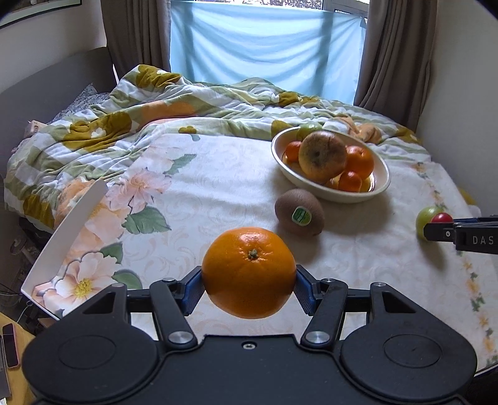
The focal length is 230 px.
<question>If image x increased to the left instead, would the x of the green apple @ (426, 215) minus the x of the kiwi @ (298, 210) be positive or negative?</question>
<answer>negative</answer>
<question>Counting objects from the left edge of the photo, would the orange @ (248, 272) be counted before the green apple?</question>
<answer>yes</answer>
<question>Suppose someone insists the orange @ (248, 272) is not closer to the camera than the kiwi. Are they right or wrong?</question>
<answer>wrong</answer>
